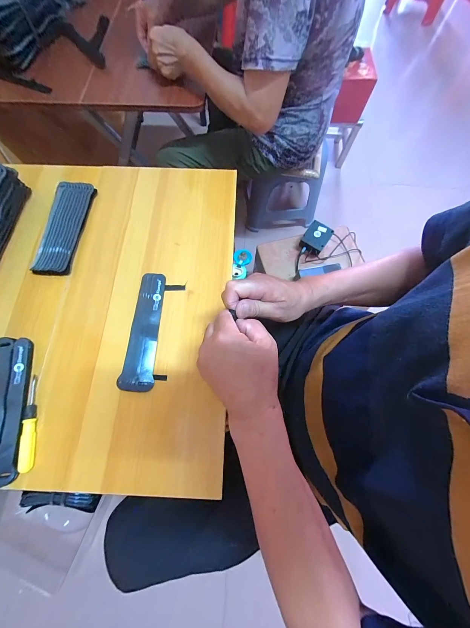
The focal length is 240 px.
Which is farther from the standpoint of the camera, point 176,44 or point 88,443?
point 176,44

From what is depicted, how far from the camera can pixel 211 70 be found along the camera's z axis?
18.73 inches

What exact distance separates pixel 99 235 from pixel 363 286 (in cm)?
49.3

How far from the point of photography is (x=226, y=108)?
19.38 inches

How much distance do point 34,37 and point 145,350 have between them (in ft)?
2.668

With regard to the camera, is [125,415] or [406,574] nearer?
[406,574]

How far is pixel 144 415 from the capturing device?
351 millimetres

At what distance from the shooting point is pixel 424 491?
184 mm

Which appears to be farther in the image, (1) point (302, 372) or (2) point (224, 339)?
(1) point (302, 372)

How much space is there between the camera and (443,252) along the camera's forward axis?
0.930ft

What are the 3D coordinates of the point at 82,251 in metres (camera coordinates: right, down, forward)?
(-0.292, -0.118, 0.449)

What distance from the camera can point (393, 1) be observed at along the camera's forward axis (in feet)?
5.270

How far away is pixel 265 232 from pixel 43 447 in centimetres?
99.6

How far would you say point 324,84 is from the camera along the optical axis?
529 millimetres

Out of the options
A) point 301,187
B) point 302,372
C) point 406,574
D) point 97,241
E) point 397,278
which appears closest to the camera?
point 406,574

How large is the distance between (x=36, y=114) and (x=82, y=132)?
102mm

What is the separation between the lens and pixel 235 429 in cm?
24.0

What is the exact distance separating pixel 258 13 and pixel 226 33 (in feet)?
1.472

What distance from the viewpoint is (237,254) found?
78.3 cm

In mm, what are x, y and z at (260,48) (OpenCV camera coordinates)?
(43, -460, 408)

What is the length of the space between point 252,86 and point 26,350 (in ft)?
2.013

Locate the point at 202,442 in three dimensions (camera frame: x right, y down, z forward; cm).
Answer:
(-4.7, 18.7, 34.3)

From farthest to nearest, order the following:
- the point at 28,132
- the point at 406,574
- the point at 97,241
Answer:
the point at 28,132 > the point at 97,241 > the point at 406,574
